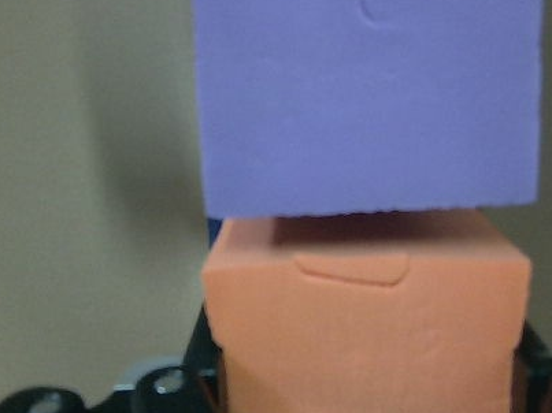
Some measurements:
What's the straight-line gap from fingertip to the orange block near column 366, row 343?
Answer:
0.038 m
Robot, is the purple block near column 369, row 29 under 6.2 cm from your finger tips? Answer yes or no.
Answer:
No
